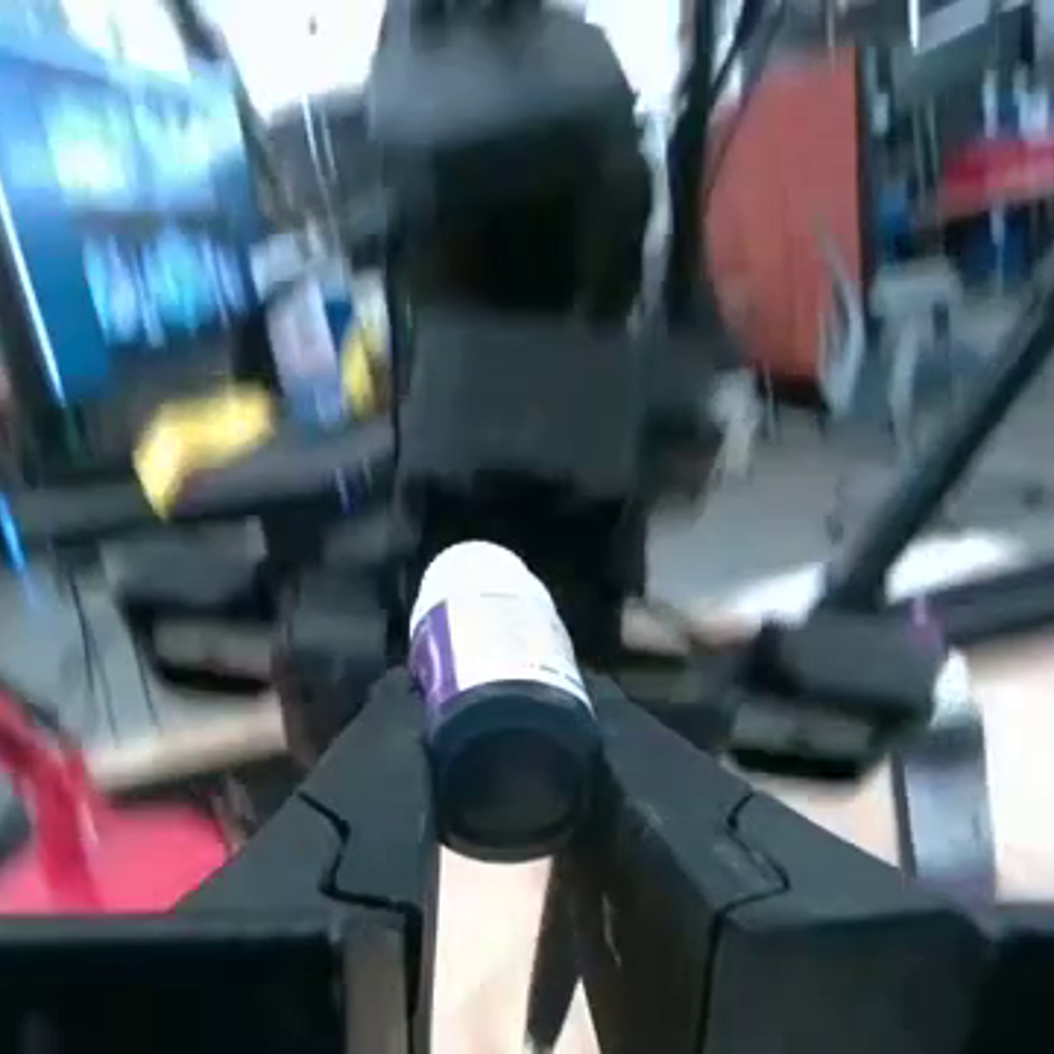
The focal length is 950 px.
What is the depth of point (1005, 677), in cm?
51.6
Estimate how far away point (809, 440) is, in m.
3.785
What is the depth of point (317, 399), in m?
1.119
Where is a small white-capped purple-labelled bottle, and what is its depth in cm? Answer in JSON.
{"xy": [496, 698], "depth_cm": 8.5}
